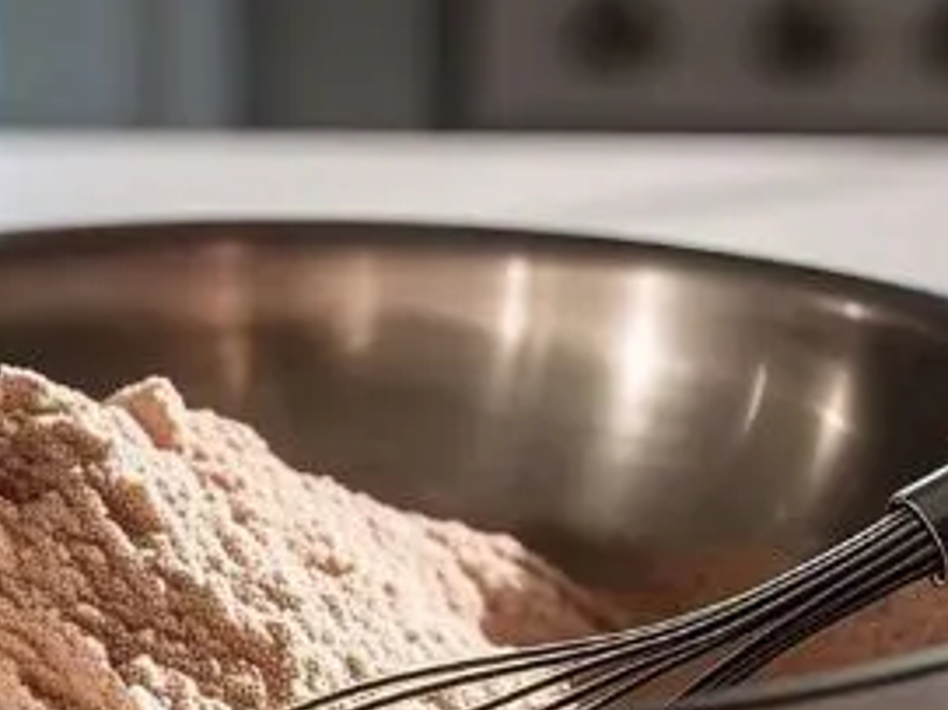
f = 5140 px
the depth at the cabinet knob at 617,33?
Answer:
Around 222.6 centimeters
